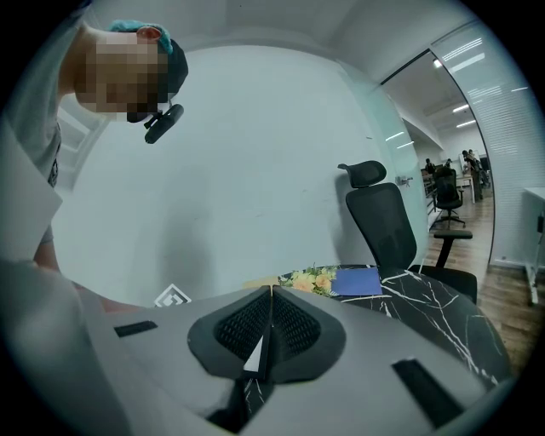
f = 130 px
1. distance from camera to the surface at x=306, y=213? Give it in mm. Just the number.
669
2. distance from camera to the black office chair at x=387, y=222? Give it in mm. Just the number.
539
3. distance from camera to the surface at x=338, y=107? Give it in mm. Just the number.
752
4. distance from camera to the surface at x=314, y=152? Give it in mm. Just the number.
686
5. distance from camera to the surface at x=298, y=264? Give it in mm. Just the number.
654
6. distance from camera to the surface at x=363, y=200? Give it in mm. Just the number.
546
